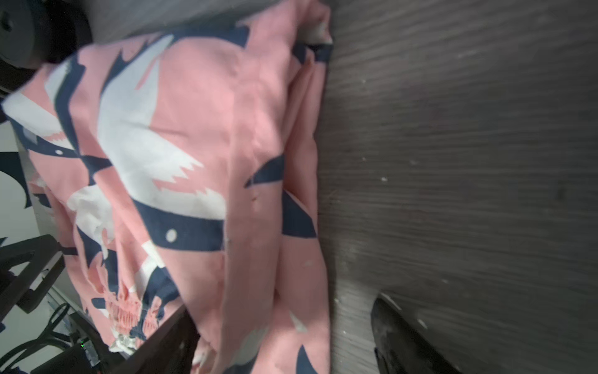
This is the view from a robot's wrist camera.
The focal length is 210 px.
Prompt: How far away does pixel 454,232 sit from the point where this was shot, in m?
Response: 0.07 m

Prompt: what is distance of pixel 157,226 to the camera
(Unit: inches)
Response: 3 in

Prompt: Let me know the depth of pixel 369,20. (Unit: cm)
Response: 7 cm

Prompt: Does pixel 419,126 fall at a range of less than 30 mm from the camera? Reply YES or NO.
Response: NO

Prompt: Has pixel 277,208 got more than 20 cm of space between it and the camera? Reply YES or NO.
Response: NO

